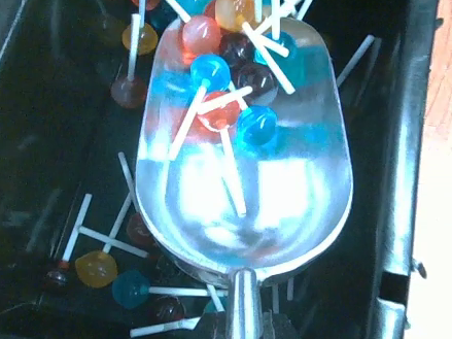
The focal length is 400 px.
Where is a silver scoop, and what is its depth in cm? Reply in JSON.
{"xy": [298, 187], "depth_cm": 12.2}
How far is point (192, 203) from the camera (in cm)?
11.8
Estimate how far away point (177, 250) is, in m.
0.102
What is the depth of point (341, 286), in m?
0.114
